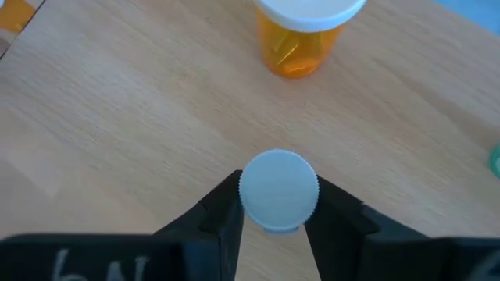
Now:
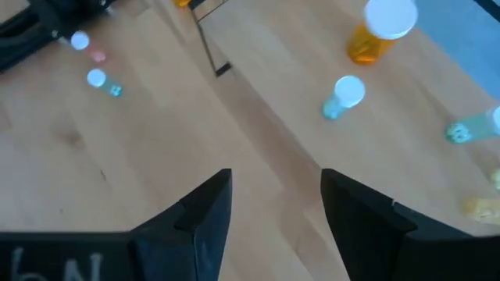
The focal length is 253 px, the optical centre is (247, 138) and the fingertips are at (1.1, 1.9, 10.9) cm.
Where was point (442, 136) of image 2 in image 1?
[487, 173]
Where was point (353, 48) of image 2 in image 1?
[272, 54]
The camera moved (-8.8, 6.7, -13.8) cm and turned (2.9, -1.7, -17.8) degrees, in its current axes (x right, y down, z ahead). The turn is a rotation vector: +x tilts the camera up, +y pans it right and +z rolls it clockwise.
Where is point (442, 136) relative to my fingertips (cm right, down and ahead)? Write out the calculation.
In image 1: (487, 173)
Lens distortion: small
Corrected for the turn = (487, 173) rotated by (-2.9, 1.7, 17.8) degrees = (480, 264)
Disparity in y = 264 - 136 = 128 px
Pixels from centre = 264 - 138 = 126 px
Depth = (focal length * move down - pixels from centre * move ahead) / disparity = (253 * 6.7 - 126 * (-13.8)) / 128 = (1695.1 - (-1738.8)) / 128 = 3433.9 / 128 = 26.8 cm
Right of the camera: about 21.0 cm
Down from the camera: about -0.2 cm
Offset = (right, down, depth) - fingertips = (21.0, -0.2, 26.8) - (1.1, 1.9, 10.9) = (19.9, -2.1, 15.9) cm
Is that point where the fingertips would close? no
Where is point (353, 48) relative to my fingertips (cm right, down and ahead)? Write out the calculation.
In image 1: (272, 54)
Lens distortion: small
Corrected for the turn = (272, 54) rotated by (-2.9, 1.7, 17.8) degrees = (301, 80)
Disparity in x = 301 - 353 = -52 px
Pixels from centre = 301 - 247 = 54 px
Depth = (focal length * move right - pixels from centre * move ahead) / disparity = (253 * (-8.8) - 54 * (-13.8)) / (-52) = (-2226.4 - (-745.2)) / (-52) = -1481.2 / (-52) = 28.5 cm
Right of the camera: about 12.0 cm
Down from the camera: about -10.3 cm
Offset = (right, down, depth) - fingertips = (12.0, -10.3, 28.5) - (1.1, 1.9, 10.9) = (10.9, -12.2, 17.6) cm
Is that point where the fingertips would close? no
